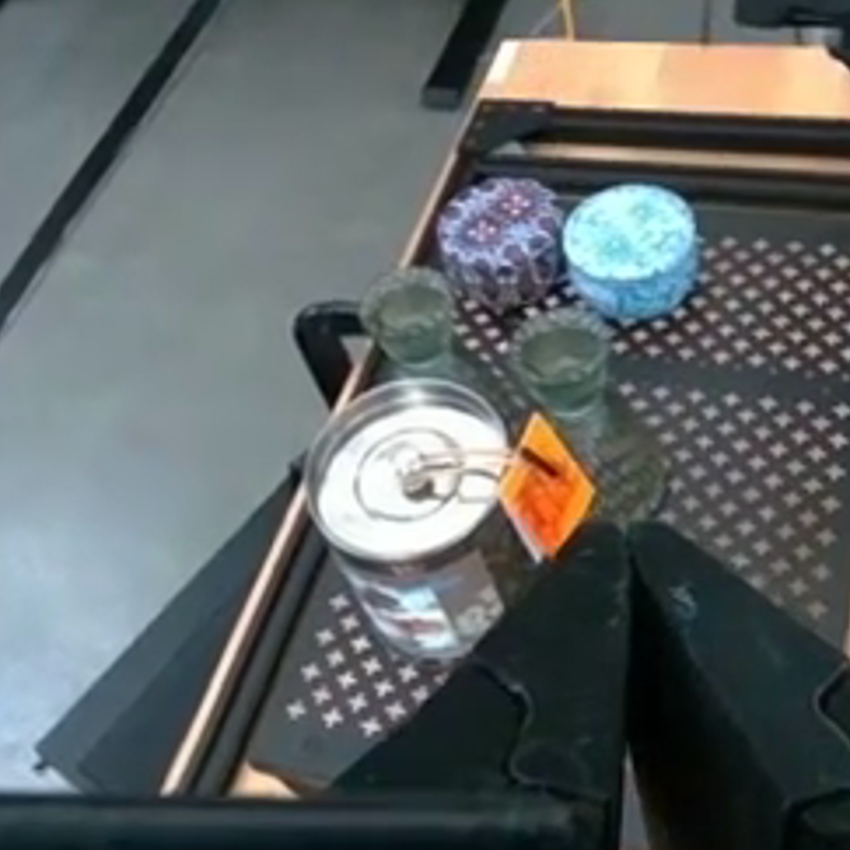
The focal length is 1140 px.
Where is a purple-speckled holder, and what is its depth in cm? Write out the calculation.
Pixel: (501, 236)
Endpoints: (498, 180), (498, 313)
Span in pixels = 313 - 180 = 133 px
Actual span ≈ 6.8 cm
Distance = focal length * actual span / span in pixels = 1140 * 6.8 / 133 = 58.3 cm
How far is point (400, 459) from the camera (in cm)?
40.6
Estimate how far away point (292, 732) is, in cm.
44.2
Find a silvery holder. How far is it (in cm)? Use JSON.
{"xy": [418, 494], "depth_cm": 39.5}
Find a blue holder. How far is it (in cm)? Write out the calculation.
Pixel: (631, 250)
Endpoints: (629, 187), (629, 323)
Span in pixels = 323 - 187 = 136 px
Actual span ≈ 6.6 cm
Distance = focal length * actual span / span in pixels = 1140 * 6.6 / 136 = 55.3 cm
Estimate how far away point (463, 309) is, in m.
0.57
